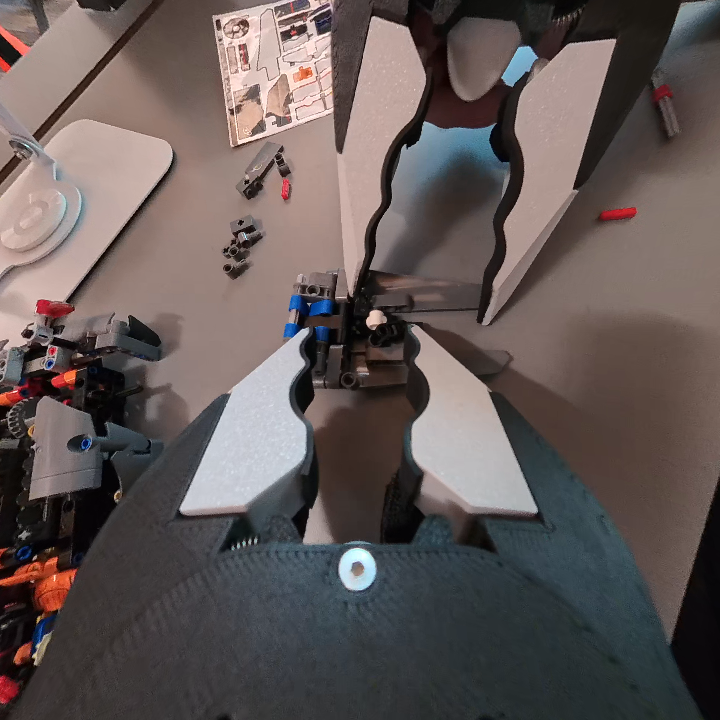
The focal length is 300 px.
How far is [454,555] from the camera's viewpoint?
51 millimetres

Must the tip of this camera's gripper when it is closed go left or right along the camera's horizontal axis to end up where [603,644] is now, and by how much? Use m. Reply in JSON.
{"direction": "right", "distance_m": 0.034}

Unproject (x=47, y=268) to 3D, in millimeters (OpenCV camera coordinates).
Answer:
(-251, -73, 243)

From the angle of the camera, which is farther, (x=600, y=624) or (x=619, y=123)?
(x=619, y=123)

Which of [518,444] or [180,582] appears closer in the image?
[180,582]

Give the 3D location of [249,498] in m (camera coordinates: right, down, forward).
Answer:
(-0.023, 0.029, 0.064)

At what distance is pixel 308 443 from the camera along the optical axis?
7.6 centimetres

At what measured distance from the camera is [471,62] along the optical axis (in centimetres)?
11.9

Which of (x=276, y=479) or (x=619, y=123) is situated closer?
(x=276, y=479)

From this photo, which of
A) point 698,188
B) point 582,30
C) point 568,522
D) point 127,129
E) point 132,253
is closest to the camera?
point 568,522

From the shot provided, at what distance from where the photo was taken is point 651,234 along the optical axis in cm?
15.5

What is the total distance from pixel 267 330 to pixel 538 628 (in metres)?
0.175

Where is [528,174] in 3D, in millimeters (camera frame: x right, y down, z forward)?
(63, -69, 113)

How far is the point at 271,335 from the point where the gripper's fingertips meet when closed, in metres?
0.064

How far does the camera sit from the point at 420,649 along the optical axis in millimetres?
41

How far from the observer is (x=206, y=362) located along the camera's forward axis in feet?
0.620

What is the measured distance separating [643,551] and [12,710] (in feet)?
0.810

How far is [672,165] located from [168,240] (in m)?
0.322

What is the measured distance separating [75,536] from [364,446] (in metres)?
0.143

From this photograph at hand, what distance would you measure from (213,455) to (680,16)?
36.0 cm

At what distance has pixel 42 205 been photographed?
256 millimetres

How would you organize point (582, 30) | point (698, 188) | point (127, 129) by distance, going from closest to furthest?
point (582, 30), point (698, 188), point (127, 129)

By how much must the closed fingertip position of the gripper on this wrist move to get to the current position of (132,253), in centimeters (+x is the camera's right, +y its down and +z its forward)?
(-17.6, -6.6, 8.1)

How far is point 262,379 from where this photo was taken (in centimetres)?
9.8

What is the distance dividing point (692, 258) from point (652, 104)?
4.14 inches

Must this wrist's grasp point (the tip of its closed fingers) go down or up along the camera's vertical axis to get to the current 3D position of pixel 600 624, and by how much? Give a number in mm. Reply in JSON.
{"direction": "down", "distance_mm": 56}

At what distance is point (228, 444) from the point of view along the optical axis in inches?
2.98
